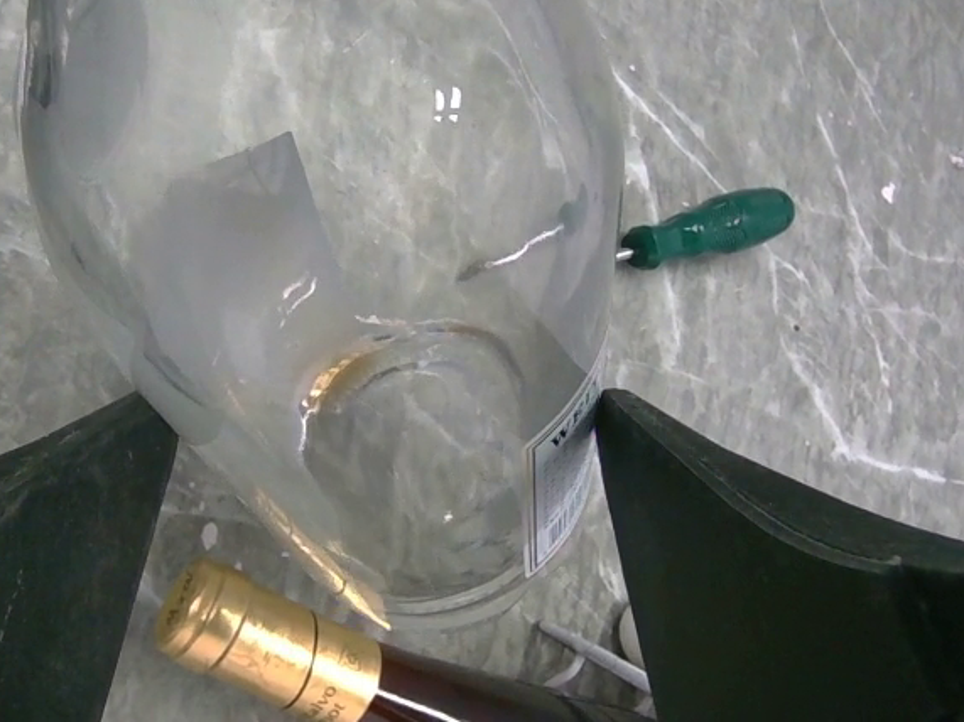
Q1. If I put my fingers on the left side of the gold-capped dark bottle at [250, 638], from the camera's view, are they between the gold-capped dark bottle at [250, 638] and the green-handled screwdriver at [736, 220]?
A1. no

Q2. After flipping this image so left swaps with right, is the green-handled screwdriver at [736, 220] on the left or right?
A2. left

